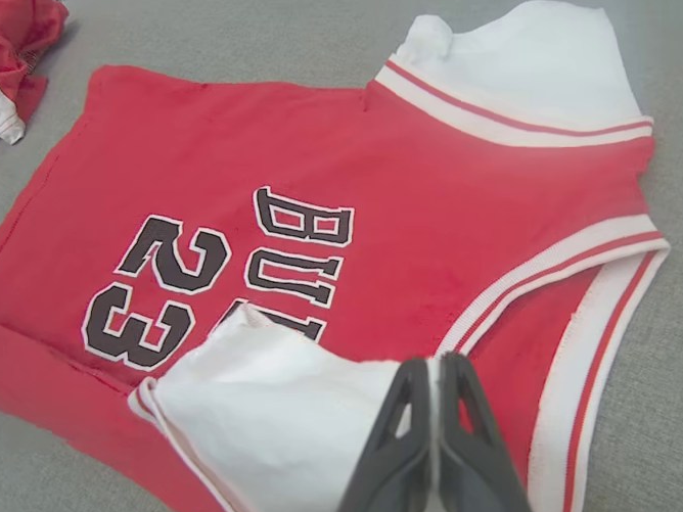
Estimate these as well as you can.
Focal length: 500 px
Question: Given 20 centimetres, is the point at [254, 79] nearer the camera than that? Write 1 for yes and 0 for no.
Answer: 0

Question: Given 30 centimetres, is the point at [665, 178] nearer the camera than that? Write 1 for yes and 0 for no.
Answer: 1

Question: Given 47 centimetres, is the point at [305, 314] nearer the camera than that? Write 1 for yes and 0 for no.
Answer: 1

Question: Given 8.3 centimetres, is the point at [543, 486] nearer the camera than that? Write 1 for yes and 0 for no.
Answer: 0

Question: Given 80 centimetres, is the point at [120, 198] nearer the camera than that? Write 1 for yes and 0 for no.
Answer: 1

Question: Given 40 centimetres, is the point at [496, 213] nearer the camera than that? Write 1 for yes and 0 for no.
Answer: 1

